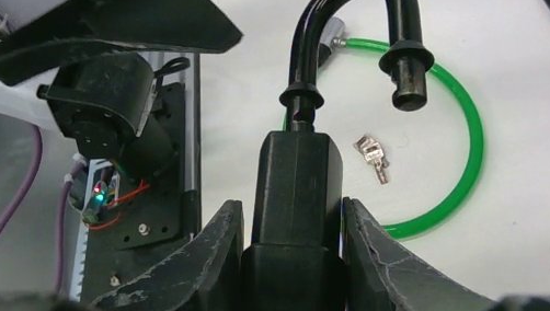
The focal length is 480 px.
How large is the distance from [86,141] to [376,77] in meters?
0.283

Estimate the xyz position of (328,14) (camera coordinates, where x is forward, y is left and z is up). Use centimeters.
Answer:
(14.6, -1.7, 4.4)

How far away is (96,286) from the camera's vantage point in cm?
45.0

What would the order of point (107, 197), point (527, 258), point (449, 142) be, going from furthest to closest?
point (107, 197) → point (449, 142) → point (527, 258)

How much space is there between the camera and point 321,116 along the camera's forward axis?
47.8 centimetres

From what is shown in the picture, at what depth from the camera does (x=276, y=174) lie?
12.3cm

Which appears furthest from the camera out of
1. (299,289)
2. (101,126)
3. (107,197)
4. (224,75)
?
(224,75)

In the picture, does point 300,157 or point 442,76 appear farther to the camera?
point 442,76

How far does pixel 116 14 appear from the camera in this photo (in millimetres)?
218

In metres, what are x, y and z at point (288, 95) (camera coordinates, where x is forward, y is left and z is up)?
(0.137, -0.004, 0.017)

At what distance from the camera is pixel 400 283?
0.265 feet

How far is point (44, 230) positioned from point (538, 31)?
21.43 inches

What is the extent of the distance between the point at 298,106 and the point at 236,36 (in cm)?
9.0

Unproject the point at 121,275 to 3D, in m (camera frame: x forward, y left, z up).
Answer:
(0.446, 0.142, -0.111)

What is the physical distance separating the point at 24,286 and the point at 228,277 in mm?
453

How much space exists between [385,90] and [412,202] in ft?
0.418

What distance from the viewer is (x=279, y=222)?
0.119 m

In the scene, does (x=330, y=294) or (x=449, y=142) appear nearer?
(x=330, y=294)

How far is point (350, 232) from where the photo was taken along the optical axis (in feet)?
0.396

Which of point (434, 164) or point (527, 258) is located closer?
point (527, 258)

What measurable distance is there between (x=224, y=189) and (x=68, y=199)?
0.586ft

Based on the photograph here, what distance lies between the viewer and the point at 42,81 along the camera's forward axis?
38.7cm

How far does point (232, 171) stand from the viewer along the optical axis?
1.567ft
